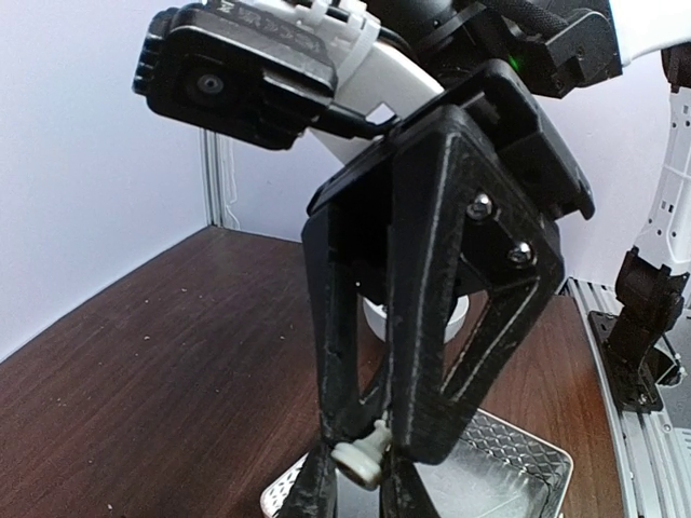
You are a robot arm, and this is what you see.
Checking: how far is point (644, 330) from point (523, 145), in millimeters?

399 millimetres

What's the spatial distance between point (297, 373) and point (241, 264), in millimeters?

265 millimetres

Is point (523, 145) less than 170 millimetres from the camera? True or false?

True

